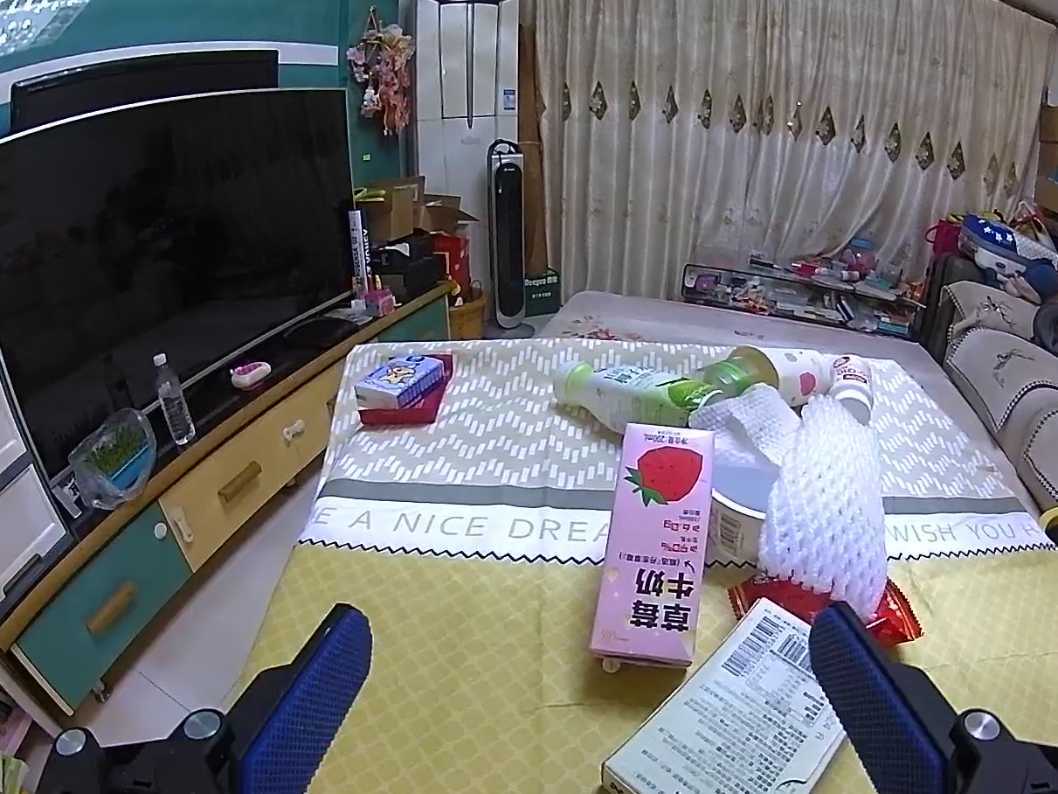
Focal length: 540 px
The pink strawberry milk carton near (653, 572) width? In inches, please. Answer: ~1.9 in.
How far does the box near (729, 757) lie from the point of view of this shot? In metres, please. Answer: ~0.188 m.
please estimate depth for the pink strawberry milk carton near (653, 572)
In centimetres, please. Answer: ~25.1 cm.
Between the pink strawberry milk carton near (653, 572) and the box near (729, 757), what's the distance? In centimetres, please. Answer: ~9.6 cm.
